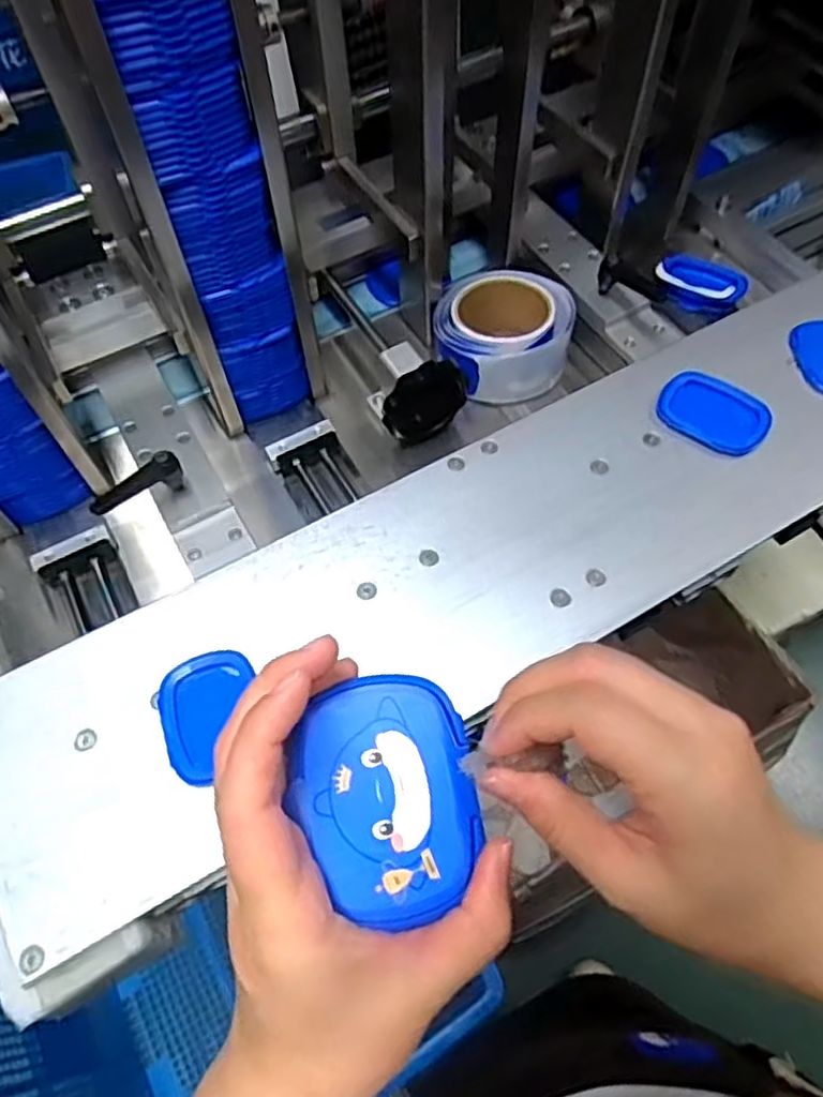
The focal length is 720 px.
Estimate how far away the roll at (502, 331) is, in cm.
63.4
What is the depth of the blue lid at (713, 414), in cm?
56.0
